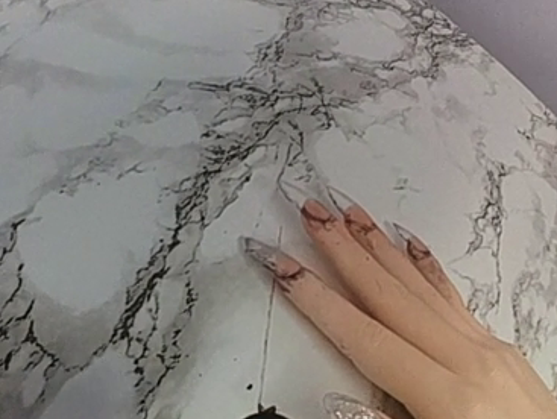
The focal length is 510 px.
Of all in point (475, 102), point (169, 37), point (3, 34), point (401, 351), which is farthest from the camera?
point (475, 102)

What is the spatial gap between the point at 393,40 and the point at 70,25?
22.8cm

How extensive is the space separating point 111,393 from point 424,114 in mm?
247

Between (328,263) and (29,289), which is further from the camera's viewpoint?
(328,263)

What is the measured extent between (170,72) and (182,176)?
61 mm

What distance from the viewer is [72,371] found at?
0.141 metres

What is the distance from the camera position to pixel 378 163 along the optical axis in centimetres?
26.0

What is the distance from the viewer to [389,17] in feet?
1.217

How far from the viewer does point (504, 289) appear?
25.1 cm

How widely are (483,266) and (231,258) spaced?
0.462 feet

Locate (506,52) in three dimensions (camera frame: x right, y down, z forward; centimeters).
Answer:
(22.9, -15.6, 46.3)

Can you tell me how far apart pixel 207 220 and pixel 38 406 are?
93 millimetres

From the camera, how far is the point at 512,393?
0.169 metres

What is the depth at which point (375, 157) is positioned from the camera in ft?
0.860

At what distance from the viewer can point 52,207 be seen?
0.167 meters

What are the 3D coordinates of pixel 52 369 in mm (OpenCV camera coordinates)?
(-67, 48, 138)

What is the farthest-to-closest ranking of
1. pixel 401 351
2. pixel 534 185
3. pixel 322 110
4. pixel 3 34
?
pixel 534 185 > pixel 322 110 > pixel 3 34 > pixel 401 351

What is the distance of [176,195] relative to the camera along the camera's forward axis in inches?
7.64

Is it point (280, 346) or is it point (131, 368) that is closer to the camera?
point (131, 368)

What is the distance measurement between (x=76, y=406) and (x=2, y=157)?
93 mm

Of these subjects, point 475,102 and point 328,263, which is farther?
point 475,102

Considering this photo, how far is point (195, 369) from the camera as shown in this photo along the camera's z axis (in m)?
0.160

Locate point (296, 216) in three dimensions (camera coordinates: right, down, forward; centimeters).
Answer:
(0.8, 0.3, 21.5)
